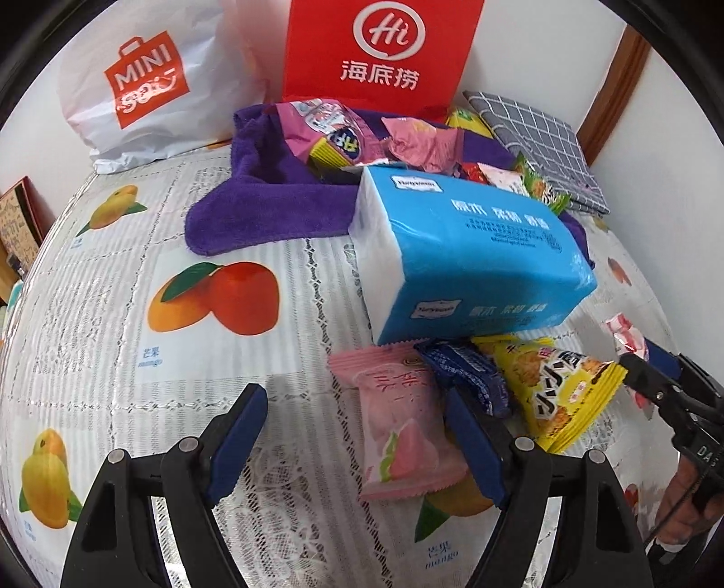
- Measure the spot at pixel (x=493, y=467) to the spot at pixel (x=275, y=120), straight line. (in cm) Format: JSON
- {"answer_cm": 34.7}
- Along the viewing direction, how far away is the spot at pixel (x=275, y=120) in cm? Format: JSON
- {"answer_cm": 24.8}
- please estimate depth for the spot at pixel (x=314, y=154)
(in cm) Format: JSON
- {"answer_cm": 16.0}
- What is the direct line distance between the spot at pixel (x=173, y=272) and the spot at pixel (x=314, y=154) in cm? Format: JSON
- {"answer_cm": 11.9}
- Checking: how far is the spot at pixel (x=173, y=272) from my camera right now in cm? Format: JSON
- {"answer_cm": 14.8}
